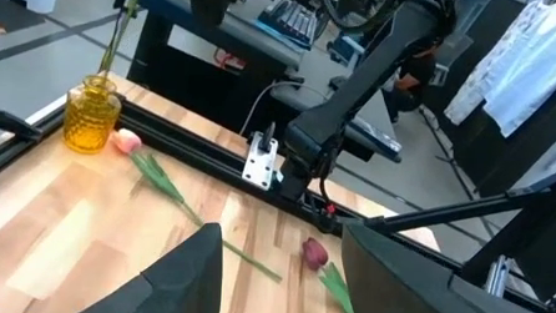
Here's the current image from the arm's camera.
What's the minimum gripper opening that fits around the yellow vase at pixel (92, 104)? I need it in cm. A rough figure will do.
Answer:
7 centimetres wide.
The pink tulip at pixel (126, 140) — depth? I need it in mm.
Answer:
Depth: 609 millimetres.
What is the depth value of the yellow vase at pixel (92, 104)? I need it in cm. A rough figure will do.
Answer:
Depth: 54 centimetres.
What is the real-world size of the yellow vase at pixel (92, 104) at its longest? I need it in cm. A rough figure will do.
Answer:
around 11 centimetres
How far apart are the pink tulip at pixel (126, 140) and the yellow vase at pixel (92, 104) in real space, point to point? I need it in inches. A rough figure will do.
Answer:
Best guess: 3 inches.
